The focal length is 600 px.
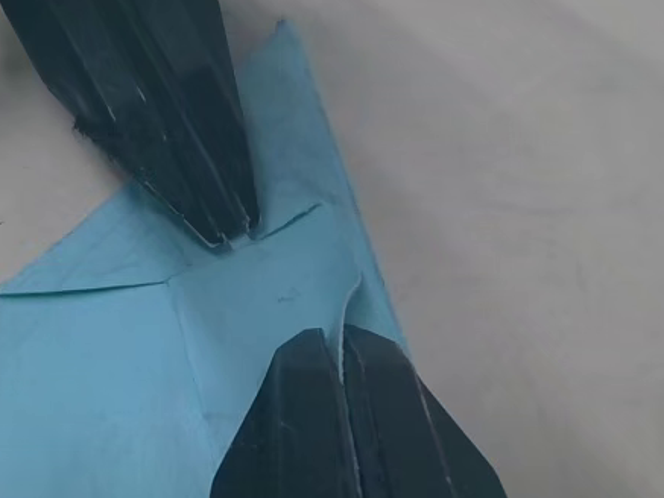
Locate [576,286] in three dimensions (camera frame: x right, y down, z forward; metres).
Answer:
(0.045, 0.007, 0.113)

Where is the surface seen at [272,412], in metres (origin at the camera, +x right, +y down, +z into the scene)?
(-0.007, 0.020, 0.072)

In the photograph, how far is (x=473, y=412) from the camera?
0.099 meters

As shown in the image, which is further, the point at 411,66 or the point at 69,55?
the point at 411,66

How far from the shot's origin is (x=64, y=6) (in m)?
0.106

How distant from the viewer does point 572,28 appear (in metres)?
0.157

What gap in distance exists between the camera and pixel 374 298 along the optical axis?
0.352 ft

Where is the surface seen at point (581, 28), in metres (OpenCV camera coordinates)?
(0.062, -0.055, 0.157)

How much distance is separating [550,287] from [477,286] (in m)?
0.013

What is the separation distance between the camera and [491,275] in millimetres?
114

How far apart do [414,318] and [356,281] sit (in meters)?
0.012

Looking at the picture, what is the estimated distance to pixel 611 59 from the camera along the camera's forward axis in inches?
5.92

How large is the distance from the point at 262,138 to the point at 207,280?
0.036m

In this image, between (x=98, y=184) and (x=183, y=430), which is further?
(x=98, y=184)

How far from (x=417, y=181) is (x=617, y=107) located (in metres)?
0.052

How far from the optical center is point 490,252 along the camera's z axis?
11.7 centimetres

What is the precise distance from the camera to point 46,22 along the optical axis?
0.105m

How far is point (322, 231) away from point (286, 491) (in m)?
0.061

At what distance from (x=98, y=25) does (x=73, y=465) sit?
78 mm

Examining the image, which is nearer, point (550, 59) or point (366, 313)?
point (366, 313)

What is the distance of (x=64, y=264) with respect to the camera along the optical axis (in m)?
0.113
